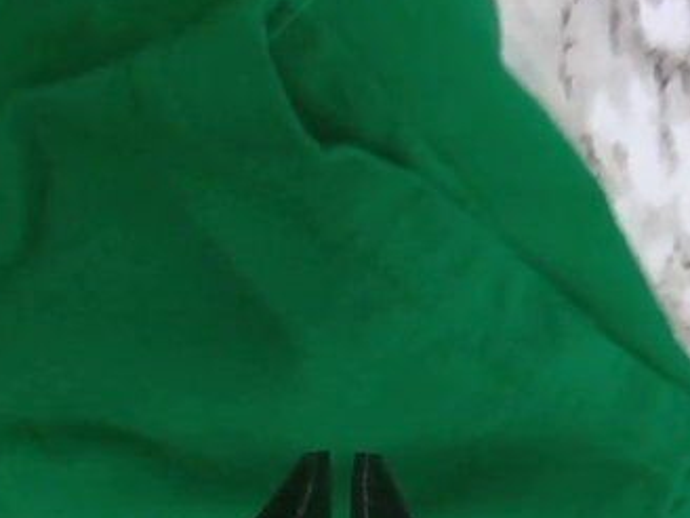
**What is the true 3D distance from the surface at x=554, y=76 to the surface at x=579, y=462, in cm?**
approx. 9.0 cm

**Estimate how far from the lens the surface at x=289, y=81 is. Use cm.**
approx. 14.6 cm

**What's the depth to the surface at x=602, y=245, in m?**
approx. 0.184 m

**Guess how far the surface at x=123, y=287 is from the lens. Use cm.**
approx. 15.1 cm

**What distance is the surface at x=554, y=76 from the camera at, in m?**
approx. 0.178 m

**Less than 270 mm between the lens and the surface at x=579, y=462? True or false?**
true

